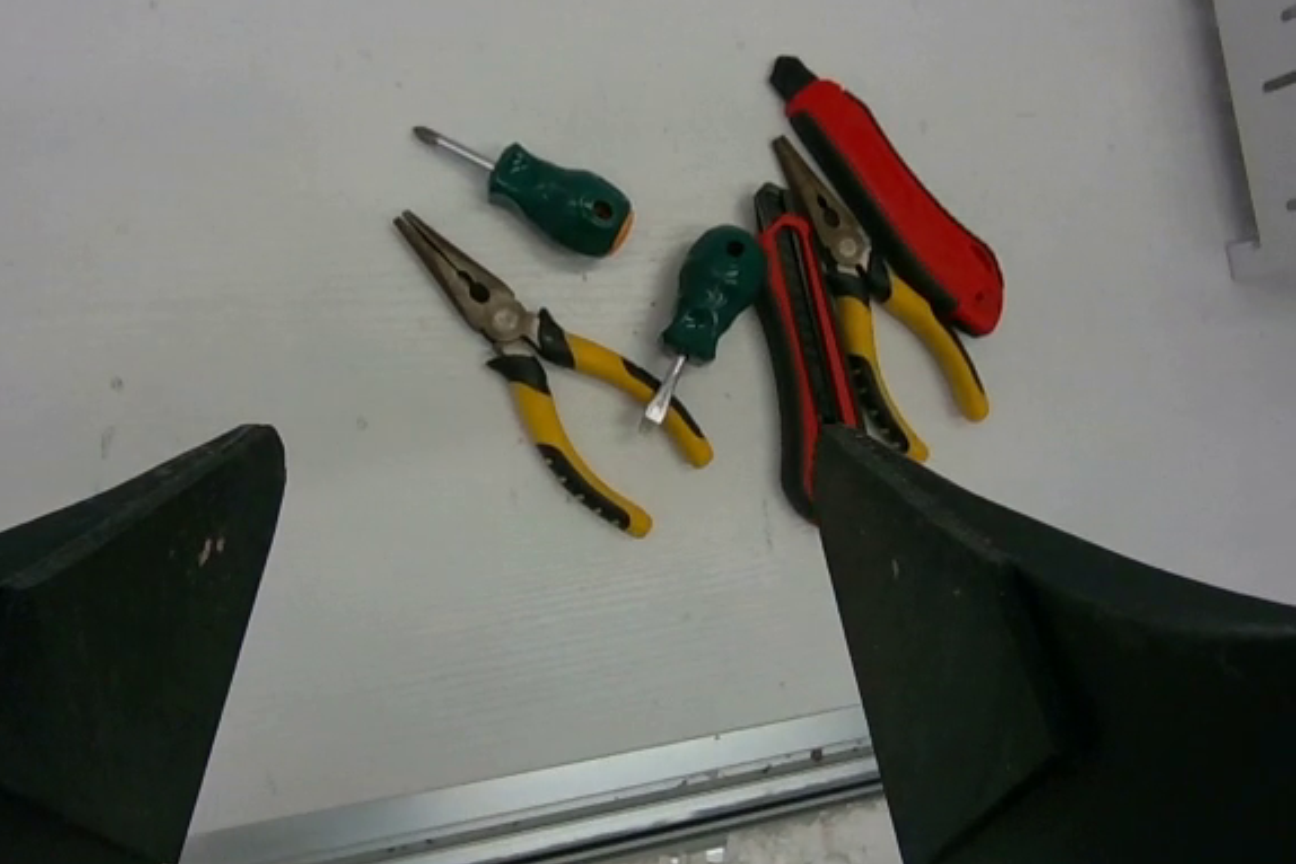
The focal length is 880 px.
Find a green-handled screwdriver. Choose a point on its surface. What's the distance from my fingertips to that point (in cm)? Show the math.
Where the fingertips would meet: at (544, 443), depth ≈ 14.9 cm
Green-handled screwdriver: at (576, 208), depth ≈ 35.1 cm
Forward = object depth - fingertip depth = 35.1 - 14.9 = 20.2 cm
Right of the fingertips ≈ 0.5 cm
Down from the fingertips ≈ -7.1 cm
Distance = √(forward² + right² + down²) = √(20.2² + 0.5² + (-7.1)²) = 21.4 cm
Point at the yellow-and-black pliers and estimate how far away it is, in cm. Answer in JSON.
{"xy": [520, 334], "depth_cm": 35.8}
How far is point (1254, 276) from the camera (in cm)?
45.9
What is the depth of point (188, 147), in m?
0.345
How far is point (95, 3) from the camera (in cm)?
34.3
